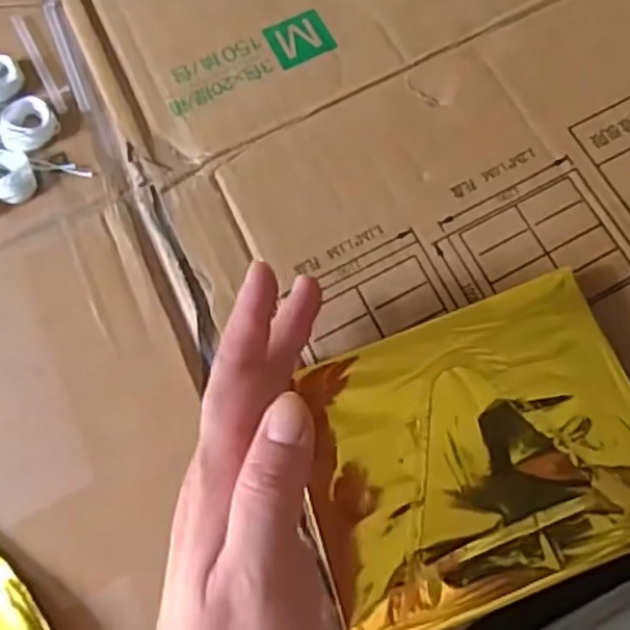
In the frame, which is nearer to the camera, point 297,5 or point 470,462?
point 470,462

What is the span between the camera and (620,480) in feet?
1.000

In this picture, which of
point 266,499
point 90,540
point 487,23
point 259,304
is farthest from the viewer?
point 487,23

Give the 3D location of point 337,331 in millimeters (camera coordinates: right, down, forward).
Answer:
(11, 7, 355)

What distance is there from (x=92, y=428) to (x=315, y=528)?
112 mm

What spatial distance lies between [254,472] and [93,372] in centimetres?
15.3

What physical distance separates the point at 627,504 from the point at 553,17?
0.847ft

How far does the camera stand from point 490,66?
0.384 metres

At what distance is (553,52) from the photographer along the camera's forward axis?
381 millimetres

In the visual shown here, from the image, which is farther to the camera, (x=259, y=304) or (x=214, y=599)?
(x=259, y=304)

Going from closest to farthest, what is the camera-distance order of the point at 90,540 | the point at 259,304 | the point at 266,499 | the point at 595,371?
the point at 266,499, the point at 259,304, the point at 595,371, the point at 90,540

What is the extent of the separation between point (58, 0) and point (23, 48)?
3.9cm

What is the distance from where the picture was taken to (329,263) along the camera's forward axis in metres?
0.366

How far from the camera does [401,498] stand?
0.322 metres

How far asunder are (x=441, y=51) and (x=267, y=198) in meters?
0.127

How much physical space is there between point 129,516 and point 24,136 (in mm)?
207

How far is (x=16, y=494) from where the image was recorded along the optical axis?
1.166 ft

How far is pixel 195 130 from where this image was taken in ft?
1.321

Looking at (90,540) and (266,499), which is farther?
(90,540)

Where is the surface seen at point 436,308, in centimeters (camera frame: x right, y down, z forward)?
(5.8, -0.4, 35.1)

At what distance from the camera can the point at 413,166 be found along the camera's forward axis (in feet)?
1.229

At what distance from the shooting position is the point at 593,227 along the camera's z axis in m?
0.350

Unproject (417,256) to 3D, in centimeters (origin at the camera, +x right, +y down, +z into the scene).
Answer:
(5.0, -2.9, 36.0)
